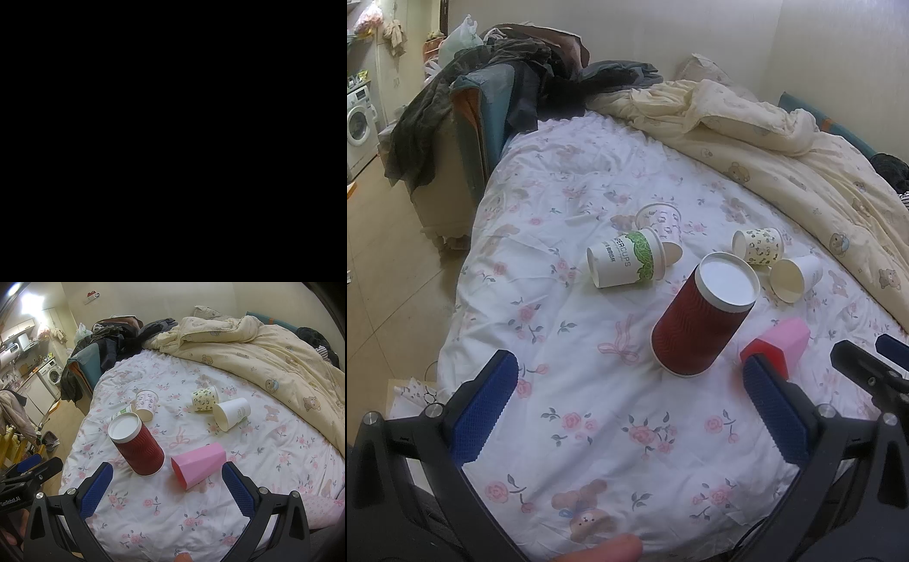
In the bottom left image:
Does the upturned red cup located at x=138, y=446 stretch wider than 0.2 m? Write 1 for yes and 0 for no.
0
